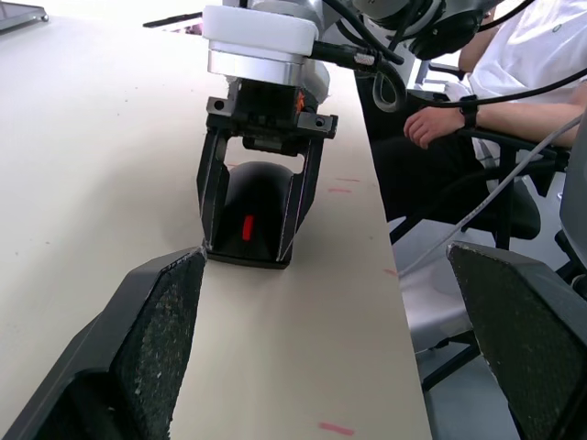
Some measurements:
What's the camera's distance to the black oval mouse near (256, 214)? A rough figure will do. about 0.24m
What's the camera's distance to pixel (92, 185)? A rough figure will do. about 0.28m
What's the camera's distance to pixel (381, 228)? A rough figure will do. about 0.28m
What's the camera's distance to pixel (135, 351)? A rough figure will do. about 0.06m
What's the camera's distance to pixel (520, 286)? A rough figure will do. about 0.07m
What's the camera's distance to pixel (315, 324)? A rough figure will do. about 0.20m
